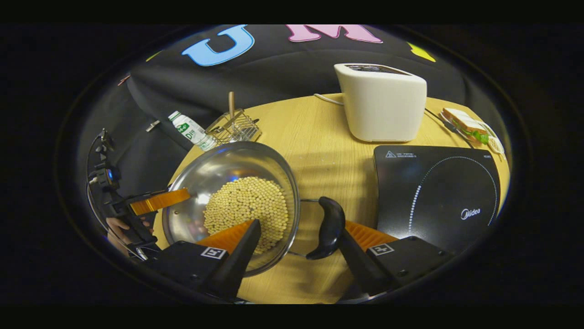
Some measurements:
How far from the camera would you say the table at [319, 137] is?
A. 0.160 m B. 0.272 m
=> B
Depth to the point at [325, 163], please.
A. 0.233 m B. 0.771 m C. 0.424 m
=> A
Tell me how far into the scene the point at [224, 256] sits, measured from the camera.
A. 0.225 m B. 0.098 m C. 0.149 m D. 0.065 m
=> D
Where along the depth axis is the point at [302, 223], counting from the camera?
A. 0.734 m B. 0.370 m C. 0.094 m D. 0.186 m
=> D
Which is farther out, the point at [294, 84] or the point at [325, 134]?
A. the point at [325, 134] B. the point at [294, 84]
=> B
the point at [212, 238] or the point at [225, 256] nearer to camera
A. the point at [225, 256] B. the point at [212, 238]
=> A
